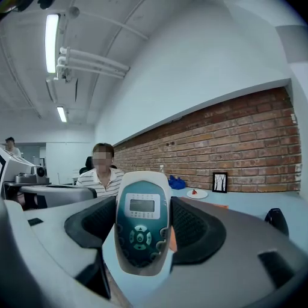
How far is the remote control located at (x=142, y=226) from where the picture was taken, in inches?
about 2.8 in
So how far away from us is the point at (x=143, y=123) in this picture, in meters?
about 1.072 m
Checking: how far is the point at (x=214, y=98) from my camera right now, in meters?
about 0.518 m
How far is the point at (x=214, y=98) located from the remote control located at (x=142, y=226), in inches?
about 30.0 in
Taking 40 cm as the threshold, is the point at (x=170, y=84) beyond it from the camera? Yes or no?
yes
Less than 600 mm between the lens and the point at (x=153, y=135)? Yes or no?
no
